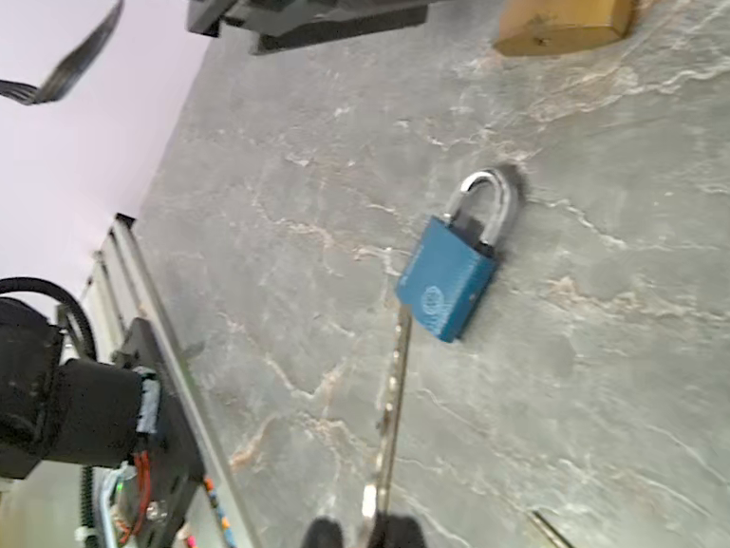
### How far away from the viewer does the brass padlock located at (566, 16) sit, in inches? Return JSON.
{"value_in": 9.1}

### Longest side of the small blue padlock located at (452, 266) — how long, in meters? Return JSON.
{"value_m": 0.065}

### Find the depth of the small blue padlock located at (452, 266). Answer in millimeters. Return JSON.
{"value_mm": 243}

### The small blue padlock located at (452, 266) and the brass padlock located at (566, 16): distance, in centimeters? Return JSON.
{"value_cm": 9.5}

